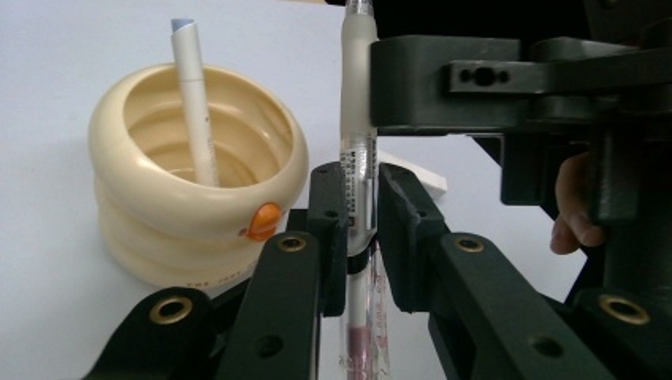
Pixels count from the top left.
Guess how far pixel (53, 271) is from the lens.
~18.1 centimetres
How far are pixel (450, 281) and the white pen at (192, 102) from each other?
~15.1 centimetres
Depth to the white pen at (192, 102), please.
~16.8 centimetres
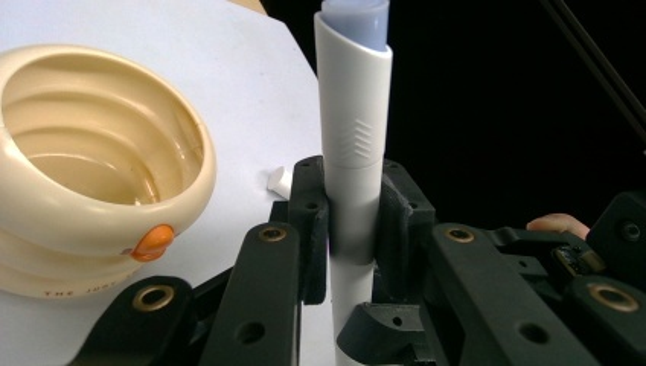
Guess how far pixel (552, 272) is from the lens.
~14.2 centimetres
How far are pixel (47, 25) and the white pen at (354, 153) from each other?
~29.2 centimetres
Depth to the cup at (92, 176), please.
~20.9 centimetres
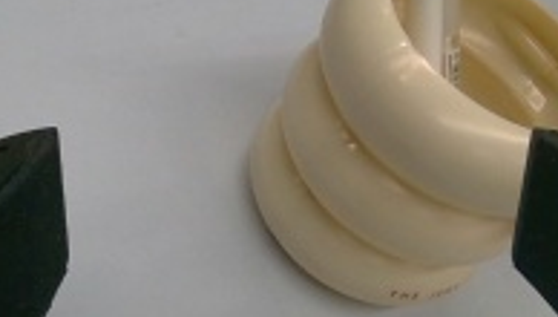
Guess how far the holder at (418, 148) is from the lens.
~17.8 centimetres
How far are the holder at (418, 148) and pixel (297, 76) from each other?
~5.7 centimetres
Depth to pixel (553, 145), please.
~9.8 centimetres
